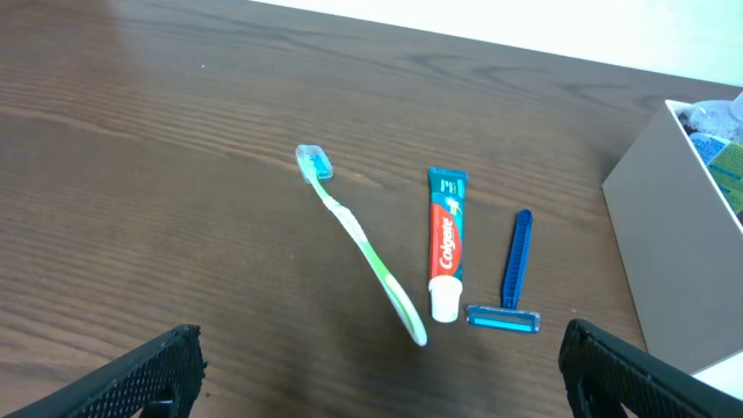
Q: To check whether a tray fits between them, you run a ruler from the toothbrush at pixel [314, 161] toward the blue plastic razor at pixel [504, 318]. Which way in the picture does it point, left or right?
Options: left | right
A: right
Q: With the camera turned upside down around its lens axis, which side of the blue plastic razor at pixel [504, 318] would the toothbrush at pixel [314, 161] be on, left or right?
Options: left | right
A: right
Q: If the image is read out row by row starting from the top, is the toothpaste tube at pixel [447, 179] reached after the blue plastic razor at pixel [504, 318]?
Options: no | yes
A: no
